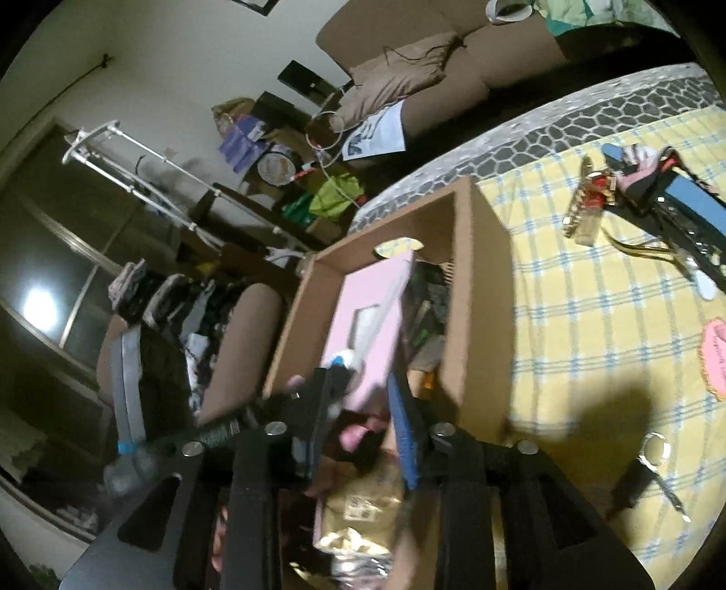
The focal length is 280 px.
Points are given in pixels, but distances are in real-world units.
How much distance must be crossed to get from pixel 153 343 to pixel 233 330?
748 millimetres

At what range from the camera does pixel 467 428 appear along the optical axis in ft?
0.408

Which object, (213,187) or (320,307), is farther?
(213,187)

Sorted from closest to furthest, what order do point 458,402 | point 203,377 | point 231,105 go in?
point 458,402 < point 203,377 < point 231,105

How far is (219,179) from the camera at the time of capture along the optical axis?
5.104ft

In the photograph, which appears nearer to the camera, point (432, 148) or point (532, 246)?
point (532, 246)

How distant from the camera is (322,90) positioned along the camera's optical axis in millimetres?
1282

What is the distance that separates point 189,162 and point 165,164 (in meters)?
0.204

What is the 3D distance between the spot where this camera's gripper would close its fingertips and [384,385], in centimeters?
10.6

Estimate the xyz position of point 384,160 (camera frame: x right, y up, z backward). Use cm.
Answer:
(10.0, 50.0, -90.0)

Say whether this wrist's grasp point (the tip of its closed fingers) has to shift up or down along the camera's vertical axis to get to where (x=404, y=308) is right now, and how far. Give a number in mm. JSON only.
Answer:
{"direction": "up", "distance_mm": 30}

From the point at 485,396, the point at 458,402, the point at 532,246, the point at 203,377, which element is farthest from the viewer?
the point at 203,377

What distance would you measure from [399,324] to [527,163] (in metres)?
0.252

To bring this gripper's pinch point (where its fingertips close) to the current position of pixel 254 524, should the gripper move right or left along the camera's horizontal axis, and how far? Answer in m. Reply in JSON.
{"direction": "left", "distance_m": 0.023}

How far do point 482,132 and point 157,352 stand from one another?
96.7 cm

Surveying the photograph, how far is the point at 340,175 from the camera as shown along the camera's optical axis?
1158 millimetres

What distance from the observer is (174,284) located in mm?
903

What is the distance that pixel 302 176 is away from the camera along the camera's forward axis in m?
1.259

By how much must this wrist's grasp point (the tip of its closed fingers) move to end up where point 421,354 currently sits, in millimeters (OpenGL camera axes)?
(46, -2, -68)

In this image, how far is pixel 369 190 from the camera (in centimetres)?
117.4

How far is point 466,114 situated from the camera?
26.24 inches

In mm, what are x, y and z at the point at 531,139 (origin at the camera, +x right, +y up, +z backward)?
(229, 212, -268)

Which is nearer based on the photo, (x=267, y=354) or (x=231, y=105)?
(x=267, y=354)

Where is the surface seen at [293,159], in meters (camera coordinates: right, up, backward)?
(-0.356, 0.802, -1.405)

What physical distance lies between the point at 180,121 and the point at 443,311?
206.1cm

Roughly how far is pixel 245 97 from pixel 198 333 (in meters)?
1.611

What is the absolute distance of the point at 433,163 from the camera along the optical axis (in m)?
0.424
